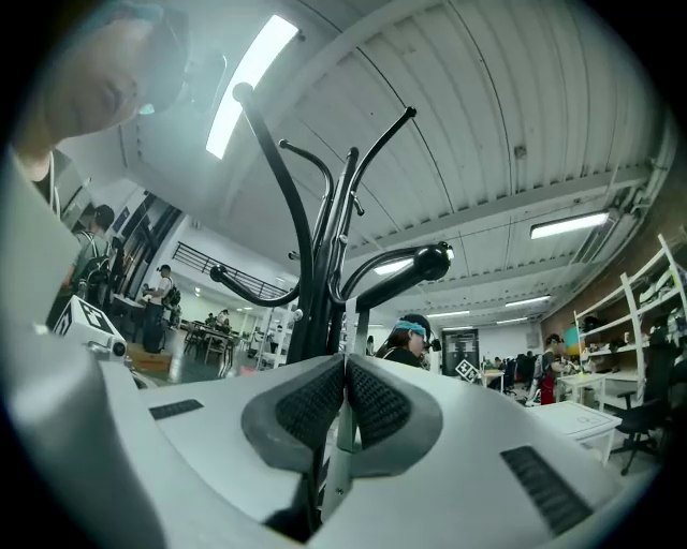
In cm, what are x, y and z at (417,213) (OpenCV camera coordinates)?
(90.0, -76.0, 185.9)

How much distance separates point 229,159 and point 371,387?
2.319 meters

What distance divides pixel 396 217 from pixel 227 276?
2114 mm

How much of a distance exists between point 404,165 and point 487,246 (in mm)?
1910

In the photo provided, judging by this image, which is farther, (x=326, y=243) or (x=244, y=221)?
(x=244, y=221)

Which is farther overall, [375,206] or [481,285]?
[481,285]

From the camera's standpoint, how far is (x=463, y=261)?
99.24 inches

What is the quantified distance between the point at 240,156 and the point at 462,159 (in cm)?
226.5

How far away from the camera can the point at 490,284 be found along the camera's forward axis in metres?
2.827

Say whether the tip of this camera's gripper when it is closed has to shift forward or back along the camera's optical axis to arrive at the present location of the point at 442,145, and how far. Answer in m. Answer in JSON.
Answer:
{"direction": "forward", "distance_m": 0.973}

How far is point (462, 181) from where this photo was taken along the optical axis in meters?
1.334

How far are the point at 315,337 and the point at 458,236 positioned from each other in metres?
2.587

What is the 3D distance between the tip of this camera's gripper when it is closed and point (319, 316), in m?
0.058

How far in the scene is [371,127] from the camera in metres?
1.082

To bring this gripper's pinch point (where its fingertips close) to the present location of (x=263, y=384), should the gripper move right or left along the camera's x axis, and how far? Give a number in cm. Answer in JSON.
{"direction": "left", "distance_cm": 3.3}

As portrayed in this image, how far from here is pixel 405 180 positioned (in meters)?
1.499

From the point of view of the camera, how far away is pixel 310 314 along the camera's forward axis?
159 mm

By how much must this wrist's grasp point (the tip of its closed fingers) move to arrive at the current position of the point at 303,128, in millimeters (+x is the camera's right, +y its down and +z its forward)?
(-370, -1375, 1032)

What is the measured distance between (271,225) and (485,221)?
118.76 inches

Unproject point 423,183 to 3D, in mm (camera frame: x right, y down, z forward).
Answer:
(827, -959, 1482)

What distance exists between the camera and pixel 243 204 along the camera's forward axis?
2046 mm

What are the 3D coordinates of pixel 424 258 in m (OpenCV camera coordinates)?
(0.047, -0.009, 0.090)

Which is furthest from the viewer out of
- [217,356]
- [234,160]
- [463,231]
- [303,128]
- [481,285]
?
[217,356]

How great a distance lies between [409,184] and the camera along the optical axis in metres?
1.536

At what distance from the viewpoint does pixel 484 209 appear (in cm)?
144.3

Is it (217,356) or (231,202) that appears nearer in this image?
(231,202)

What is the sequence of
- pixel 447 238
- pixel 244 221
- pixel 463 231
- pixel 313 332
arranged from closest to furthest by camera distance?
pixel 313 332 → pixel 463 231 → pixel 447 238 → pixel 244 221
